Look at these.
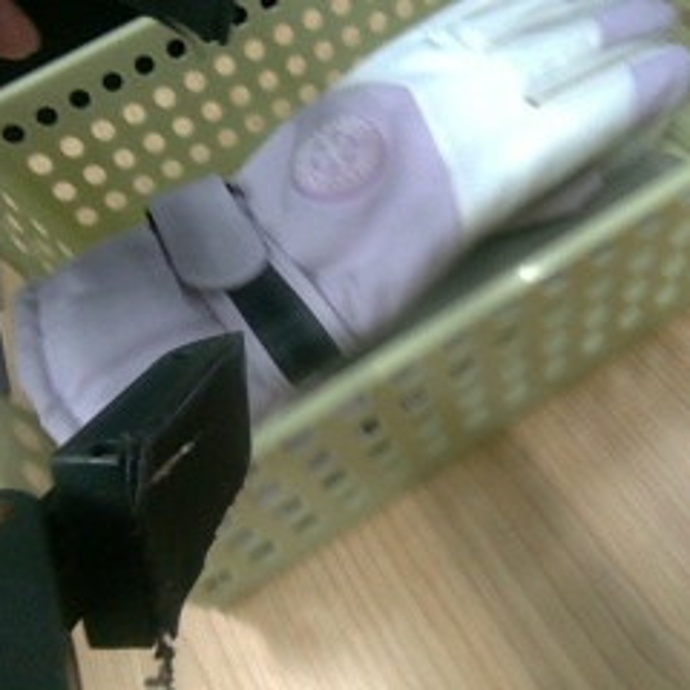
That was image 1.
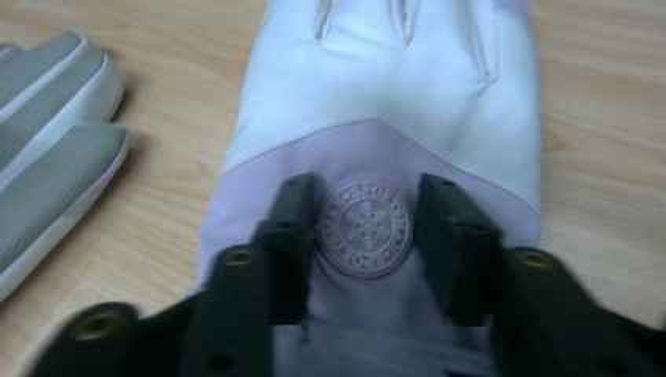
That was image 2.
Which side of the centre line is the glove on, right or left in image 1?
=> right
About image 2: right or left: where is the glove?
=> left
